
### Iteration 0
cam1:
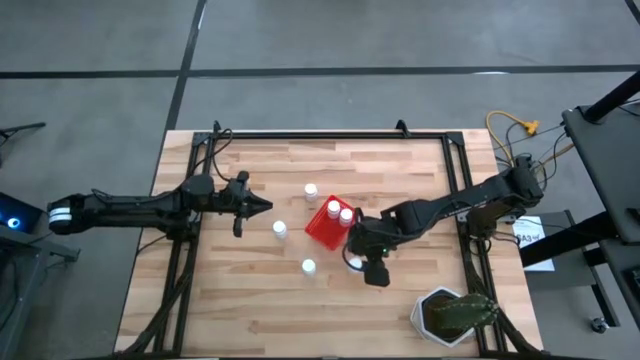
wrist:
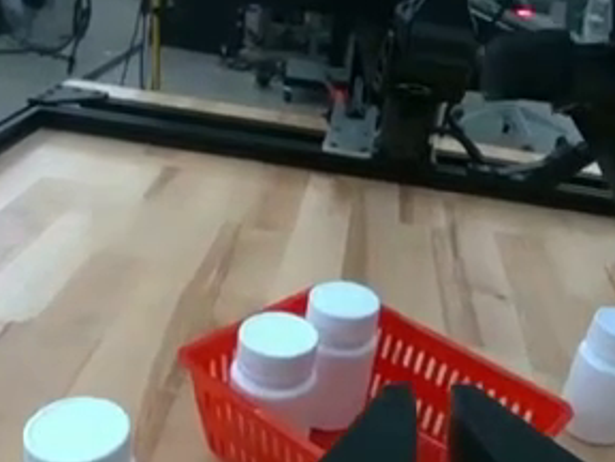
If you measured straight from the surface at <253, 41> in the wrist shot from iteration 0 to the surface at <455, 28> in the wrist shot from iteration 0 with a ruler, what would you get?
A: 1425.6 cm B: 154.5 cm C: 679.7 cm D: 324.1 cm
D: 324.1 cm
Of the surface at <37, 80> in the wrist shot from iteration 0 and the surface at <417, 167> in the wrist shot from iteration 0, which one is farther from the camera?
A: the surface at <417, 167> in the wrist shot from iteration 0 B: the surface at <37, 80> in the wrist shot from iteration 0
B: the surface at <37, 80> in the wrist shot from iteration 0

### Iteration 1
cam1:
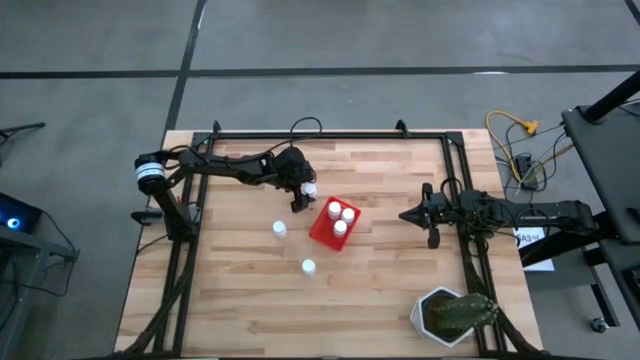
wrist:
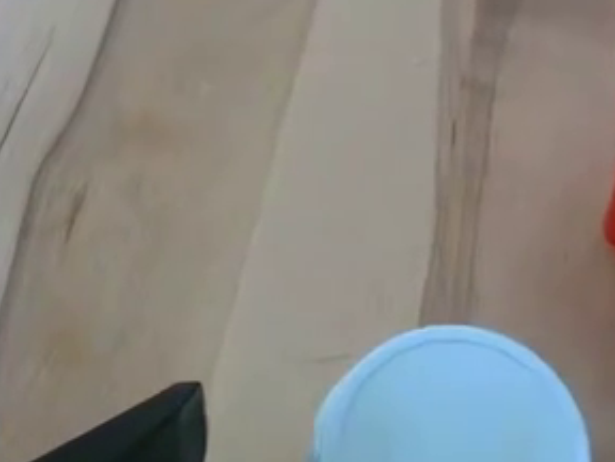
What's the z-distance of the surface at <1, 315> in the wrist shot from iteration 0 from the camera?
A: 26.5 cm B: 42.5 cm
B: 42.5 cm
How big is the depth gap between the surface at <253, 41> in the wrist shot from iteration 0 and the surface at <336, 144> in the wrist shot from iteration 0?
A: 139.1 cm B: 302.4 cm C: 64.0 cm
B: 302.4 cm
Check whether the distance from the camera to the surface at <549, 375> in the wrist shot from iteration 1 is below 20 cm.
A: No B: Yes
B: Yes
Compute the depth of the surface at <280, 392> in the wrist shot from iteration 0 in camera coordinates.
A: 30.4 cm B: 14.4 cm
A: 30.4 cm
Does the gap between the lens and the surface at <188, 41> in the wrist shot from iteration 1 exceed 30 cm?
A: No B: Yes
A: No
